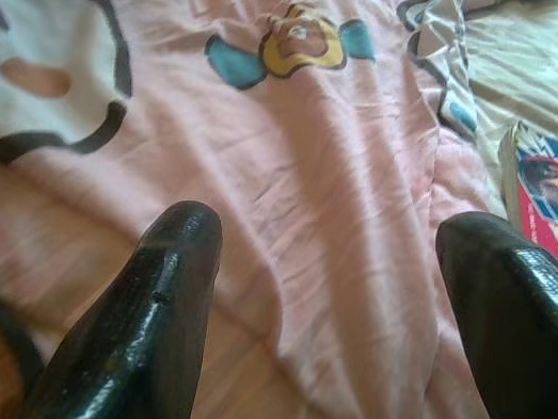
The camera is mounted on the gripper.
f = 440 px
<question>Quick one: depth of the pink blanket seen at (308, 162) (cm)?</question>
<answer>26.0cm.</answer>
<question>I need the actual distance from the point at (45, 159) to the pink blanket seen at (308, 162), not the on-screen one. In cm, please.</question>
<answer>13.7cm.</answer>
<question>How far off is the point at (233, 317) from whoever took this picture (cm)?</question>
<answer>20.7cm.</answer>
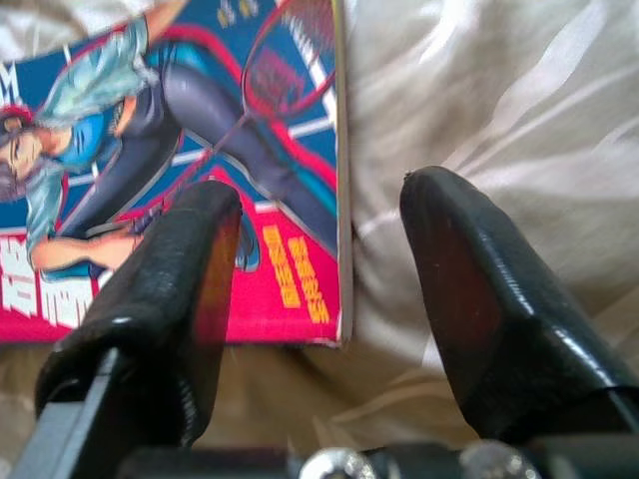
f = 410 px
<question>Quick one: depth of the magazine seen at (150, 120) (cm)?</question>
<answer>17.3cm.</answer>
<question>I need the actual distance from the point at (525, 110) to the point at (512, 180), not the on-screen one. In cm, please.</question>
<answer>2.2cm.</answer>
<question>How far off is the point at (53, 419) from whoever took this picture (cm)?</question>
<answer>5.7cm.</answer>
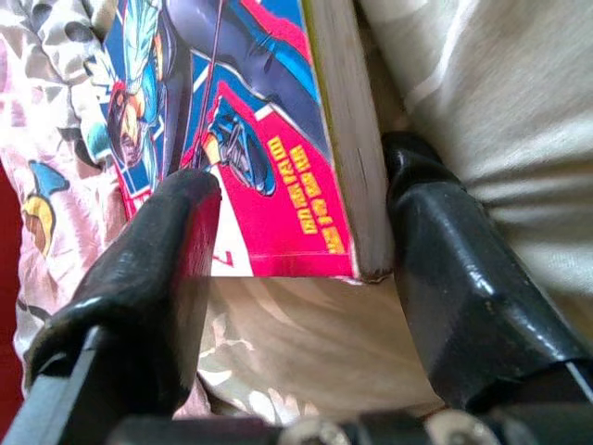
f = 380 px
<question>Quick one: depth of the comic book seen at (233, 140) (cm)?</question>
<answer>11.9cm.</answer>
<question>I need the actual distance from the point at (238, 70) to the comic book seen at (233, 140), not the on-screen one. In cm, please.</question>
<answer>2.2cm.</answer>
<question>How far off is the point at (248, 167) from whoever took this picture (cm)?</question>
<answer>11.3cm.</answer>
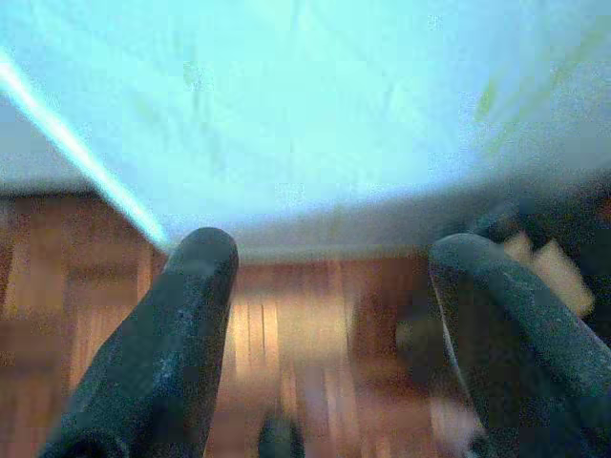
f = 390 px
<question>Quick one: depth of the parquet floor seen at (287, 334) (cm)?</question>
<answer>68.6cm.</answer>
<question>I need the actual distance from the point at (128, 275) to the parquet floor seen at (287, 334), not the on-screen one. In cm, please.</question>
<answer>31.1cm.</answer>
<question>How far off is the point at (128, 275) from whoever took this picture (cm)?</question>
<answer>71.0cm.</answer>
